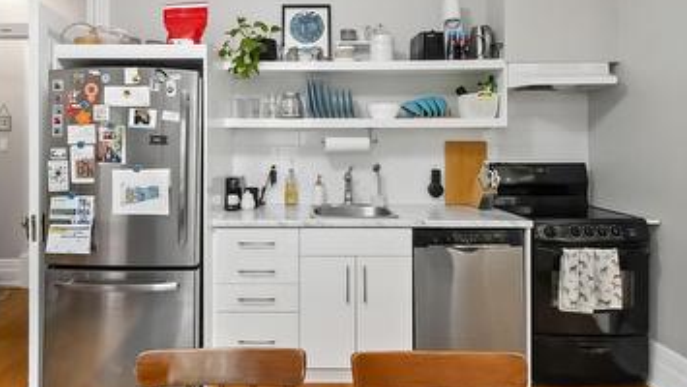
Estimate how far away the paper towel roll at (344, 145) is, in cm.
348.8
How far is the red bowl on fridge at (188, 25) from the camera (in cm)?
300.4
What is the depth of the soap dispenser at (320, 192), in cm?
362.4
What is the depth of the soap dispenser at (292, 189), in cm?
365.4
